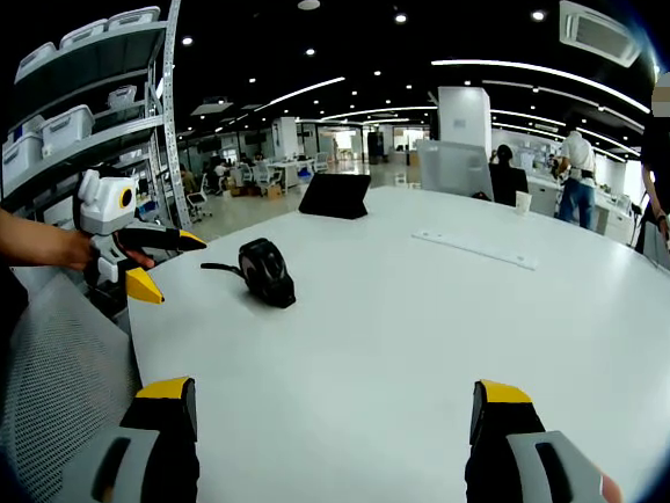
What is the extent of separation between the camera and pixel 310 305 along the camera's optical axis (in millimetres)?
341

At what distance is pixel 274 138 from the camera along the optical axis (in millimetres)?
5430

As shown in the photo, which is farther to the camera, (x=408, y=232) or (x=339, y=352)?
(x=408, y=232)

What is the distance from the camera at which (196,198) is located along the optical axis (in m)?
4.183

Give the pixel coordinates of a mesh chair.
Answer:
(53, 359)

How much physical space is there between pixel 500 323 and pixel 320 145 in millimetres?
5606

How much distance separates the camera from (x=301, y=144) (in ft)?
17.649

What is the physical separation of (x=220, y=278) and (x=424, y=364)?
1.306 feet

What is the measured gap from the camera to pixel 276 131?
17.626 feet

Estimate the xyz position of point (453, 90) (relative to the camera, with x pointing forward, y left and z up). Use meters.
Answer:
(3.426, -2.169, 2.989)

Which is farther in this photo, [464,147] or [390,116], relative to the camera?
[390,116]

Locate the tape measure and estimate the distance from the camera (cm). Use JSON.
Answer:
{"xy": [269, 270], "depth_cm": 33.5}

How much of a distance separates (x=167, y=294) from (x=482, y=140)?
15.405 feet

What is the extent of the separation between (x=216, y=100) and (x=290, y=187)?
2.630 m

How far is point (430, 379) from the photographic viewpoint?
0.203 metres

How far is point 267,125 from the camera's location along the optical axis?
5548 mm

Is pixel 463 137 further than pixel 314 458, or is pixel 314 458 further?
pixel 463 137

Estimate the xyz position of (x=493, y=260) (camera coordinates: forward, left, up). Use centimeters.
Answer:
(40.7, -30.8, -1.4)

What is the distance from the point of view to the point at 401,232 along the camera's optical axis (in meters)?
0.581
